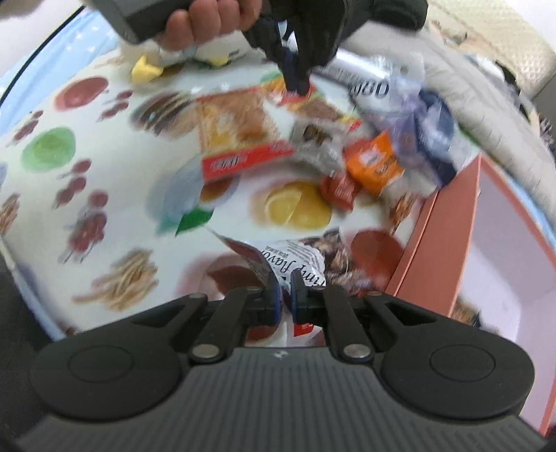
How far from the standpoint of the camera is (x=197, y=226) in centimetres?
24.7

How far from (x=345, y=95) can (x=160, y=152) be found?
316 millimetres

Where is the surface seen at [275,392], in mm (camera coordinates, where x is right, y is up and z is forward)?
(-1, -35, 43)

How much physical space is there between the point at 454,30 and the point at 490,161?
4.234 ft

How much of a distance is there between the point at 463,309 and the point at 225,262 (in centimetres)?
28.9

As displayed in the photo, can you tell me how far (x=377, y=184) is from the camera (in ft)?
0.942

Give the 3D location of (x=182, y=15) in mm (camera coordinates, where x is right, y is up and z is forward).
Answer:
(-50, 101, 93)

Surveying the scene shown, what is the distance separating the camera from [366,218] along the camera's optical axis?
0.301 meters

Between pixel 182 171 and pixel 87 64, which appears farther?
pixel 87 64

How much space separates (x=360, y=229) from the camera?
292 mm

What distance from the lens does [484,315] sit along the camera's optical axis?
0.273 meters

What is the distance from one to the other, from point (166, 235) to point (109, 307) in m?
0.091

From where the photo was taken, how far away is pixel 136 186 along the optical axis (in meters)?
0.248

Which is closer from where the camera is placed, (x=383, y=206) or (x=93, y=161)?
(x=93, y=161)

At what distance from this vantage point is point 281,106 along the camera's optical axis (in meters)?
0.352

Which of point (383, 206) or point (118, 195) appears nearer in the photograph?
point (118, 195)

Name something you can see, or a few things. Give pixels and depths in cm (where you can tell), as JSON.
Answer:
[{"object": "white shrimp-flavor packet", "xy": [295, 264]}, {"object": "orange box", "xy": [441, 243], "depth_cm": 21.2}]

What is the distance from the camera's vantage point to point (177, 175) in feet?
0.874
